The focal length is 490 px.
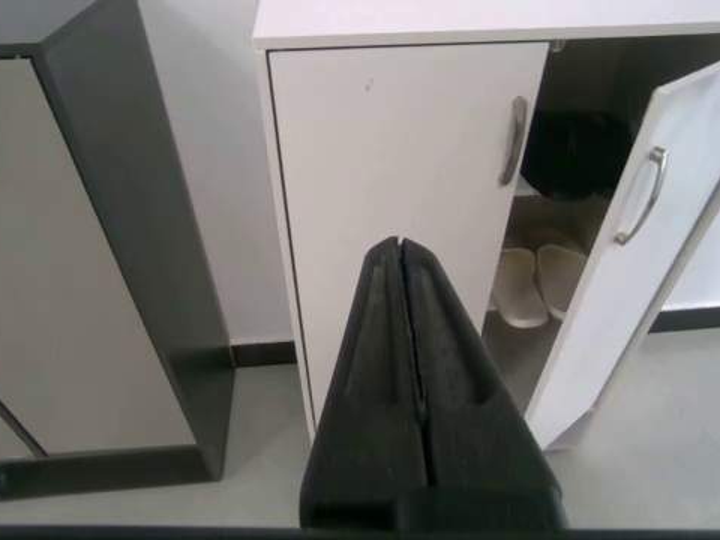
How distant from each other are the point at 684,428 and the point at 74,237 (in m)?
1.063

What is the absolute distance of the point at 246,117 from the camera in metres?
0.707

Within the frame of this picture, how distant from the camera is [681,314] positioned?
1107mm

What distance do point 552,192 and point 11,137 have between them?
21.34 inches

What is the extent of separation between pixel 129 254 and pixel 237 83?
28.7 centimetres

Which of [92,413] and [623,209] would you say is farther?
[92,413]

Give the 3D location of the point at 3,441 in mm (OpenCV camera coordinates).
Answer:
(-524, 253, 726)

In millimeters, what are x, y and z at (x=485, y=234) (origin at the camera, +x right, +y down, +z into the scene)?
(136, -39, 550)

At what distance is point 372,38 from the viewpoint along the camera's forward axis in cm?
39.8

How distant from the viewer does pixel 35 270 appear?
20.47 inches

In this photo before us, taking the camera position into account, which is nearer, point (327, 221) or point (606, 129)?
point (327, 221)

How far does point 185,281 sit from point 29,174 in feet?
0.995

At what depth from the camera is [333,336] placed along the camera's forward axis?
63.3 centimetres

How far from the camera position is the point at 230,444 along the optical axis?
92.1 centimetres

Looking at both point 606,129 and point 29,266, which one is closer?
point 29,266

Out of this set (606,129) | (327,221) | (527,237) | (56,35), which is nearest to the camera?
(56,35)

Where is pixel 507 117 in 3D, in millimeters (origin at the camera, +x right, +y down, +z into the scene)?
(134, -140, 459)

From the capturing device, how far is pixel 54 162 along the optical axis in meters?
0.441

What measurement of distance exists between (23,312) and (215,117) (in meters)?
0.347

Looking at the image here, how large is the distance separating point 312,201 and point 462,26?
20.5 centimetres

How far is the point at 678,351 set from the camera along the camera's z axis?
1.052 meters

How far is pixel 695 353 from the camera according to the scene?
1.050 m

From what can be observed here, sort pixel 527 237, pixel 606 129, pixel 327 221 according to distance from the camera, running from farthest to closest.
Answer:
pixel 527 237 → pixel 606 129 → pixel 327 221
